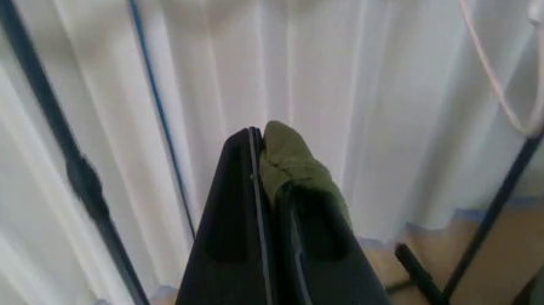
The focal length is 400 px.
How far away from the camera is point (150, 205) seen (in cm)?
91.1

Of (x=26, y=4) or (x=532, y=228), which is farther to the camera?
(x=532, y=228)

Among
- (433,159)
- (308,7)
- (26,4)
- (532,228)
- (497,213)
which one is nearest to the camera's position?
(26,4)

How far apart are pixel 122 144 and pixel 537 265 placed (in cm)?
130.1

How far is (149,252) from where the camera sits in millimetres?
1070

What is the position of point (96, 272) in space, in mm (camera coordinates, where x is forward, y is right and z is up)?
(1040, -492, -338)

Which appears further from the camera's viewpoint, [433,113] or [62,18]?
[433,113]

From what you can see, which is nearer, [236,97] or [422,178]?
[236,97]

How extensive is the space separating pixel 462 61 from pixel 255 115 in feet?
1.522

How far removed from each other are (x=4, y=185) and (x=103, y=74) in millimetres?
332

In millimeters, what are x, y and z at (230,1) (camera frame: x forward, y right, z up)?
(646, -69, 250)

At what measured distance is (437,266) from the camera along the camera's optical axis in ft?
4.191

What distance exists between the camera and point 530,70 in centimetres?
99.4

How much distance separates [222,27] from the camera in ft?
2.241

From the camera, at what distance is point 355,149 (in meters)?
0.982

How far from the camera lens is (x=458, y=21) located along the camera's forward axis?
803 mm

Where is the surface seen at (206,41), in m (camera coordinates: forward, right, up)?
(0.702, -0.119, 0.201)

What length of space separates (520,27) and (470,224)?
29.31 inches

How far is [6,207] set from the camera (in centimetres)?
76.5

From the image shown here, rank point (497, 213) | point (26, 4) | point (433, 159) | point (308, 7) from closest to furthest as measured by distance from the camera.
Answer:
point (26, 4)
point (308, 7)
point (497, 213)
point (433, 159)

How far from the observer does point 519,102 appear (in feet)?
3.487

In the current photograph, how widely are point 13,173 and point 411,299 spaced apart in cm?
111.5

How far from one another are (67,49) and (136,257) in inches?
24.05
